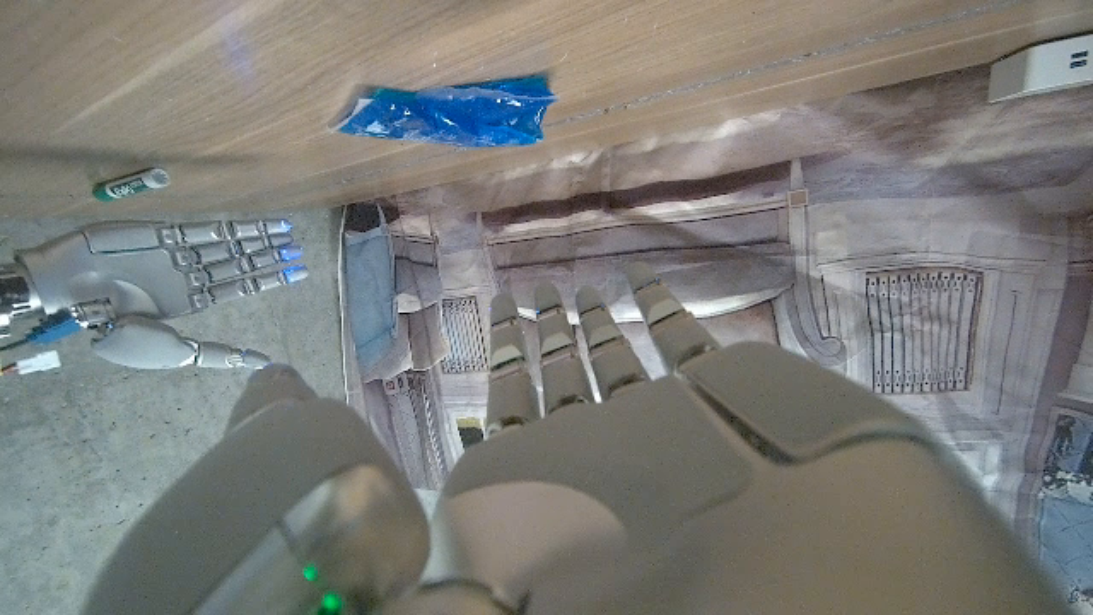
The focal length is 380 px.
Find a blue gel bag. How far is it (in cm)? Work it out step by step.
Location: (443, 113)
Opposite edges: (335, 126), (548, 108)
Size in the image = √((548 − 335)² + (126 − 108)²) = 214 px
Physical size ≈ 19.7 cm
Distance from the camera = focal length × physical size ÷ size in the image = 380 × 19.7 ÷ 214 = 35.0 cm
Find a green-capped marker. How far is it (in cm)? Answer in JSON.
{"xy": [127, 180], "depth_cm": 44.5}
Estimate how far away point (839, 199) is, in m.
0.610
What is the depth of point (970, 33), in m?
0.369
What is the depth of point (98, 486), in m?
0.686
